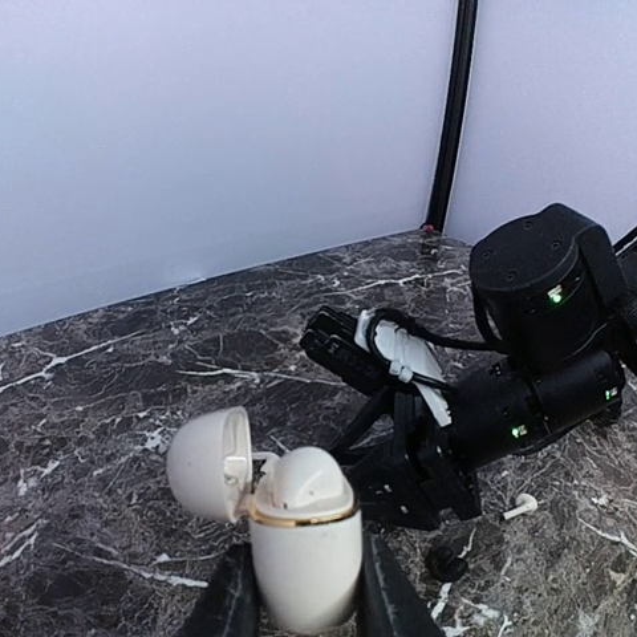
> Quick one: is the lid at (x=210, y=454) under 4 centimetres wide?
Yes
